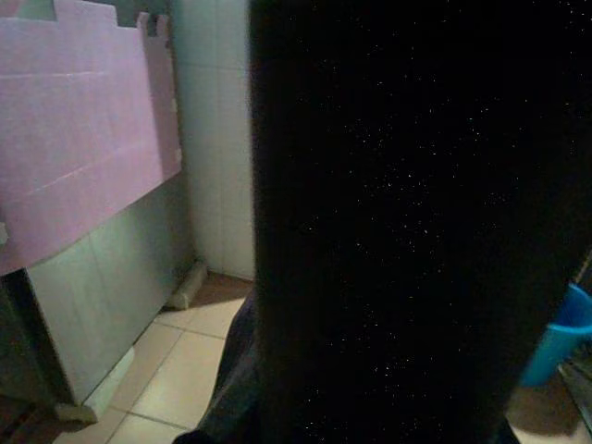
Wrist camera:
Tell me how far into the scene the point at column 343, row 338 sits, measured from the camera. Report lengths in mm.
66
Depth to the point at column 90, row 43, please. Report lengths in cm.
69.5
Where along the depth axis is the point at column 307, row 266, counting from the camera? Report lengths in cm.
6.2
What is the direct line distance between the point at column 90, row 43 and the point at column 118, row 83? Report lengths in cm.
9.8
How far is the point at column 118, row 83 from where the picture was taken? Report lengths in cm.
78.3
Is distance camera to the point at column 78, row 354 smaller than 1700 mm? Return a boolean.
True
